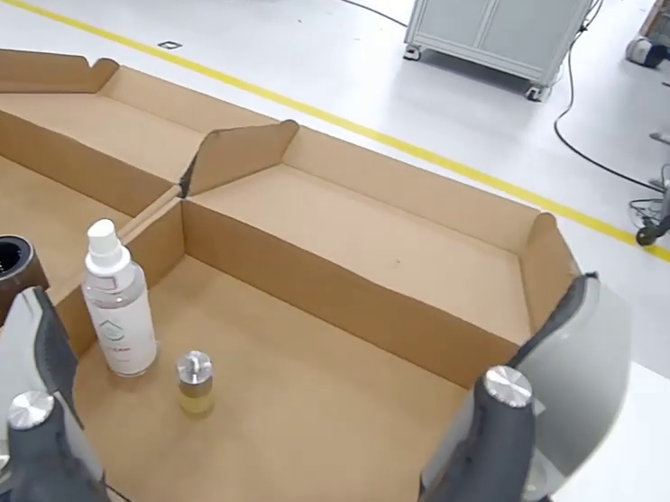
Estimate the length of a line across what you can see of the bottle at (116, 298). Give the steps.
Actual size: about 3.7 cm
Edge pixels: (87, 304), (147, 292)
Size in the image = sqrt((147 - 87)^2 + (304 - 292)^2) = 61 px
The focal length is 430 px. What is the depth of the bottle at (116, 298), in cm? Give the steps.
Depth = focal length * actual size / size in the image = 430 * 3.7 / 61 = 26.1 cm
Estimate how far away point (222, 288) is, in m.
0.401
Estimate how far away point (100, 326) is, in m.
0.291
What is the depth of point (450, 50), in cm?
236.9
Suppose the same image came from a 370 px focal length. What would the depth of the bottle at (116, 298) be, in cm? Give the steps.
Depth = focal length * actual size / size in the image = 370 * 3.7 / 61 = 22.4 cm
